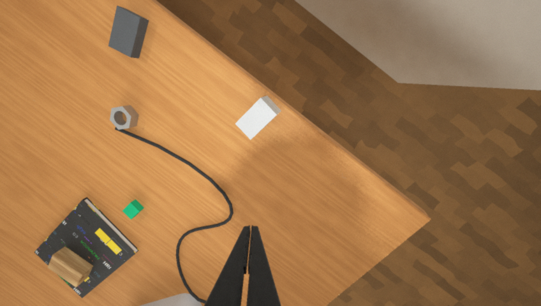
### Report the depth value at the block at 258,116. Tell me briefly.
30.5 cm.

### Report the depth value at the book at 89,243. Tell me briefly.
46.0 cm.

### Report the depth value at the nut at 119,118. Tell me briefly.
37.9 cm.

### Report the depth value at the surface at 375,160. Tell me briefly.
106.4 cm.

### Report the depth value at the surface at 281,173. Tell me briefly.
36.4 cm.

